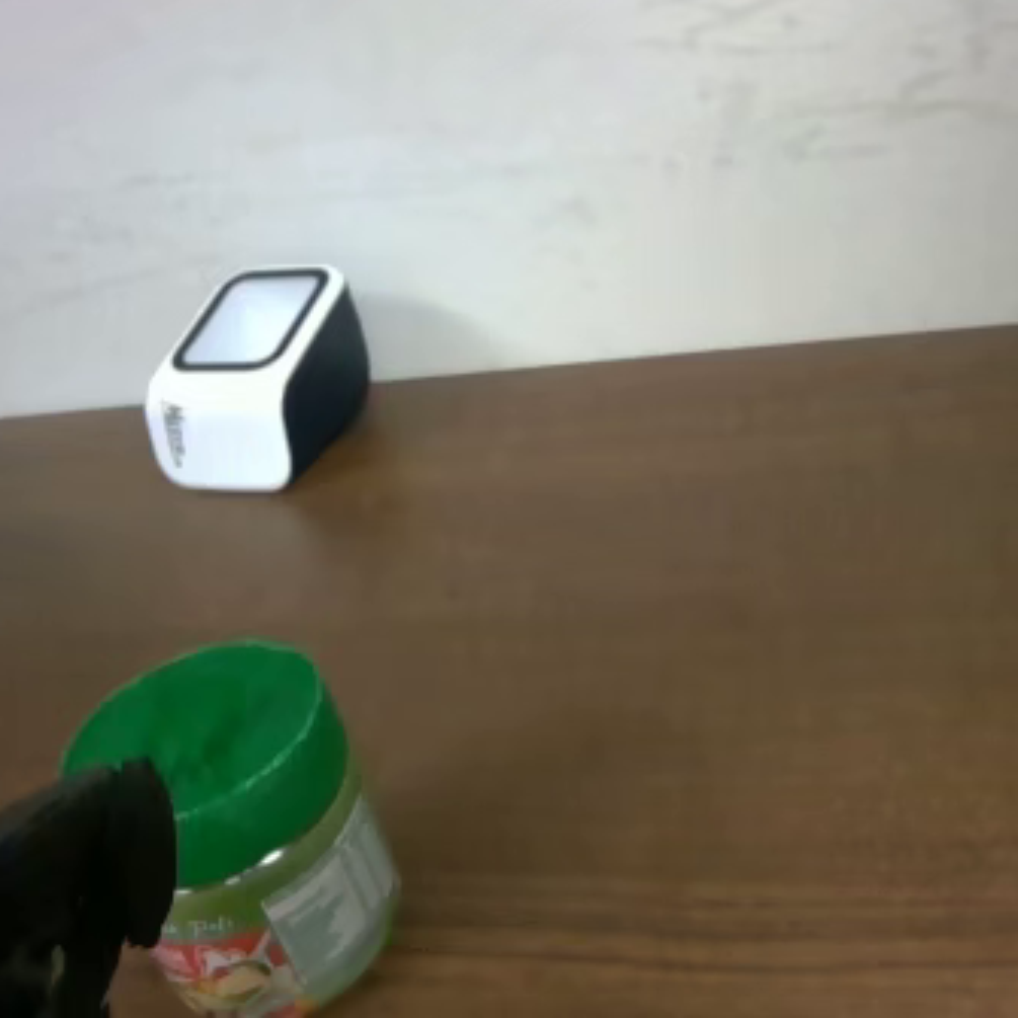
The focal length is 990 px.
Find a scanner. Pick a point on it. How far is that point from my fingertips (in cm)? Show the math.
Where the fingertips would meet: at (624, 829), depth ≈ 9.5 cm
Scanner: at (256, 378), depth ≈ 52.1 cm
Ahead = object depth - fingertip depth = 52.1 - 9.5 = 42.6 cm
Right of the fingertips ≈ -19.5 cm
Down from the fingertips ≈ -8.2 cm
Straight-line distance = √(ahead² + right² + down²) = √(42.6² + (-19.5)² + (-8.2)²) = 47.6 cm
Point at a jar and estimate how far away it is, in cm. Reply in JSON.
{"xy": [241, 818], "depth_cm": 23.1}
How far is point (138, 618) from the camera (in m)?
0.45
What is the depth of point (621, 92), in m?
0.55
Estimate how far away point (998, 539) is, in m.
0.42
